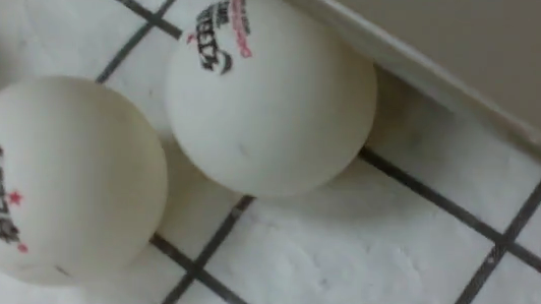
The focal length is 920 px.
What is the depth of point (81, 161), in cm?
16.3
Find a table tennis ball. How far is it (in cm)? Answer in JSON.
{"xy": [272, 89], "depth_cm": 16.4}
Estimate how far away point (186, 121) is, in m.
0.17
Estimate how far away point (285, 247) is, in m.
0.18
